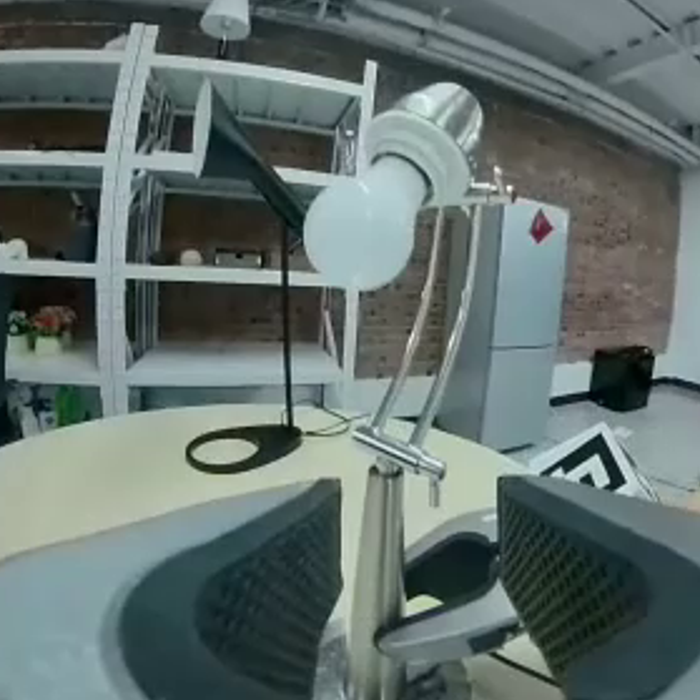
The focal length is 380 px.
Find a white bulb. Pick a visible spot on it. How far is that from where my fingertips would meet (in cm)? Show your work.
Where the fingertips would meet: pixel (433, 477), depth ≈ 11.0 cm
White bulb: pixel (365, 219), depth ≈ 15.0 cm
Forward = object depth − fingertip depth = 15.0 − 11.0 = 4.0 cm
Right of the fingertips ≈ -2.5 cm
Down from the fingertips ≈ -8.7 cm
Distance = √(forward² + right² + down²) = √(4.0² + (-2.5)² + (-8.7)²) = 9.9 cm
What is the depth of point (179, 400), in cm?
172.7
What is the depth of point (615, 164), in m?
3.133
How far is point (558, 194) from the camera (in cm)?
285.5
